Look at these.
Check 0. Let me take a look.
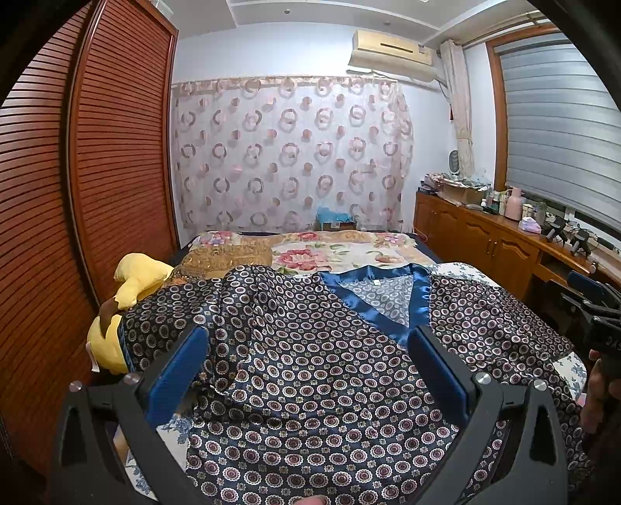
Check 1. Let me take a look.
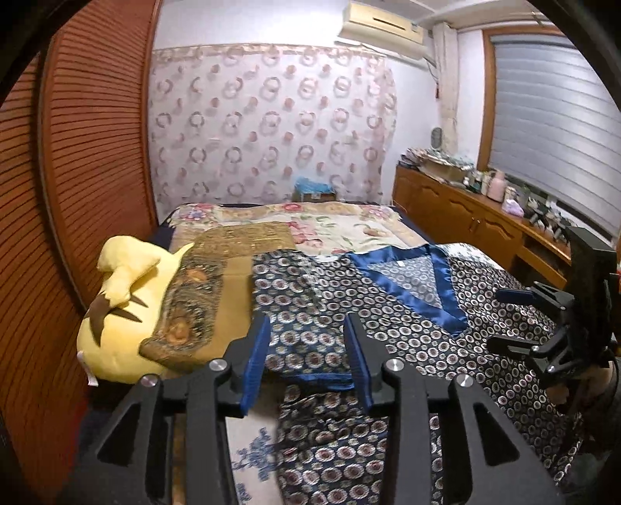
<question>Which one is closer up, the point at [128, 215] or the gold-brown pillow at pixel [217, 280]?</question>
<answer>The gold-brown pillow at pixel [217, 280].</answer>
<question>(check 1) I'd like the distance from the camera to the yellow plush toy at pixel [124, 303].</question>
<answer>38.3 cm.</answer>
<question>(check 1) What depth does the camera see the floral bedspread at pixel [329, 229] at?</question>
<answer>125.4 cm.</answer>
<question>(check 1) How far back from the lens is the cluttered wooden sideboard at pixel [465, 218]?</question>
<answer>145.2 cm.</answer>
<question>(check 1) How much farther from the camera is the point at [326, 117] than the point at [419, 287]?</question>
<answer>148.5 cm.</answer>
